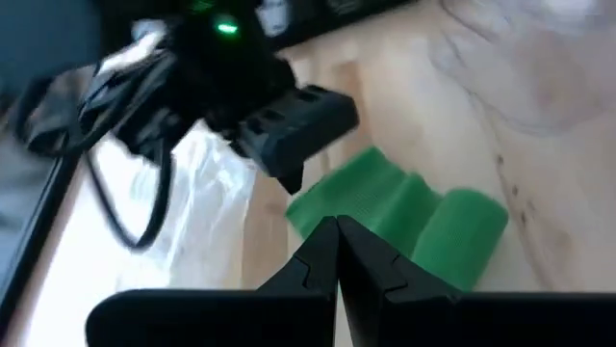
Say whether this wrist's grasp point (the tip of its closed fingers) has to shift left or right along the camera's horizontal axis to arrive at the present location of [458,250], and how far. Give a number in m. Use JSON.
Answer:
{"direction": "right", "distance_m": 0.084}

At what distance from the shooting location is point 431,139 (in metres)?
0.264

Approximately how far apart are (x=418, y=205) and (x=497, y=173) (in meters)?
0.063

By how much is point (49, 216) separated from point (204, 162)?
22.6 cm

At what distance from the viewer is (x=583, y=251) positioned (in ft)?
0.621

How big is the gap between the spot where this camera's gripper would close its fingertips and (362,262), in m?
0.038

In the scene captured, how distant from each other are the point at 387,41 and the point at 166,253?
1.046 feet

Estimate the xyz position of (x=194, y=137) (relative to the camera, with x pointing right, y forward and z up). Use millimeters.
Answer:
(-139, 374, 47)

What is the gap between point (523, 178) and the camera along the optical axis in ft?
0.728

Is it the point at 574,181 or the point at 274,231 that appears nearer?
the point at 574,181

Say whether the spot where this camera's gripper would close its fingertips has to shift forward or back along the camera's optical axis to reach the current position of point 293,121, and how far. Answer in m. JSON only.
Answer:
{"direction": "forward", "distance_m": 0.027}

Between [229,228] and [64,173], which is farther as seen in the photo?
[64,173]

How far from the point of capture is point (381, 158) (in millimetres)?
264

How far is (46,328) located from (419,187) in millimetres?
381

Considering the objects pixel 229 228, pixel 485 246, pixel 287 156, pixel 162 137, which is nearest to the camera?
pixel 287 156

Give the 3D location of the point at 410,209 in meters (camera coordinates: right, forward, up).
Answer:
(0.074, 0.230, -0.024)

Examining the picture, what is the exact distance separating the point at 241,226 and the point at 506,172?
0.729 feet

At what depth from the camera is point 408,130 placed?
27.6cm

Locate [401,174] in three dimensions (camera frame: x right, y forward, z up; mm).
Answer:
(74, 252, 1)

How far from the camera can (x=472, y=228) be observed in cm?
20.1

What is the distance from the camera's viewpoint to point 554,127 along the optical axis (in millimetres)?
232

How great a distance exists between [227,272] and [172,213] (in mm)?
102

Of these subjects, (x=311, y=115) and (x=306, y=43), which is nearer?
(x=311, y=115)

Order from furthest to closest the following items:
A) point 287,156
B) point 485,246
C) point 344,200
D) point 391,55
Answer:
point 391,55 > point 344,200 > point 485,246 > point 287,156

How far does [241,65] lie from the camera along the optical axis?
0.171 m

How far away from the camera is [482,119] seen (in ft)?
0.839

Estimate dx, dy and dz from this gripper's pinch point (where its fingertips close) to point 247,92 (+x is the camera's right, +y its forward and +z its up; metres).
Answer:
(-0.045, 0.065, 0.066)
